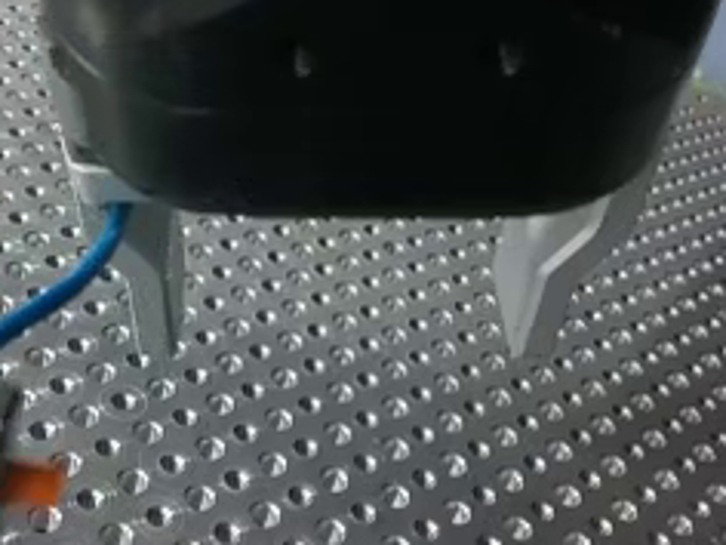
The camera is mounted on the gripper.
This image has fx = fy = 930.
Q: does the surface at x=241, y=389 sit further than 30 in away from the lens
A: No.
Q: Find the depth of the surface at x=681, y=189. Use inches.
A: Around 21.8 in.
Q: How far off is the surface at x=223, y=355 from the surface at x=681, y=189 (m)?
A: Around 0.336 m.
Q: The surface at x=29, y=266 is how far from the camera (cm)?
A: Around 32.5 cm.
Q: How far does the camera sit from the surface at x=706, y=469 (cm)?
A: Around 35.3 cm.
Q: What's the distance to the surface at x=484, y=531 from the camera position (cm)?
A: Around 29.4 cm.
